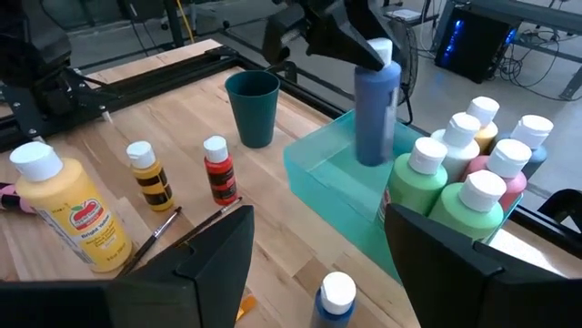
Is the white cap at x=37, y=162's center x pixel coordinate less than the red bottle at x=216, y=159's?
Yes.
If this shot were displayed mirrored, like a selfie preview, is the small blue bottle at x=376, y=85 on the right or left of the yellow bottle at x=55, y=186?
Left.
Should the robot plan a narrower path for the dark green cup than for the white cap at x=37, y=162?
No.
Swinging the camera left or right: which one points it more at the white cap at x=37, y=162?
Left.
From the camera's view, which of the two is not the rightmost: the dark green cup or the yellow bottle at x=55, y=186?
The yellow bottle.
To push the small blue bottle at x=376, y=85 toward the red bottle at x=216, y=159, should I put my hand on the left or right side of the small blue bottle at x=376, y=85, as seen from the camera?
Right.
